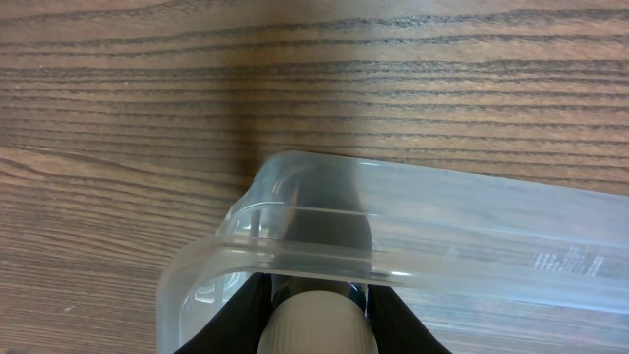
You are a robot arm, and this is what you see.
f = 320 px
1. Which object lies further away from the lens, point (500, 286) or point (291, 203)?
Point (500, 286)
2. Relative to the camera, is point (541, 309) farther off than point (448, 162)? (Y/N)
Y
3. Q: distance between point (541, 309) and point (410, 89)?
17.5 centimetres
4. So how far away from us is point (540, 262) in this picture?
19.3 centimetres
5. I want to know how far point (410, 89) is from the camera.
15.2 centimetres
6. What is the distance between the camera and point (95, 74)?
15.0 centimetres
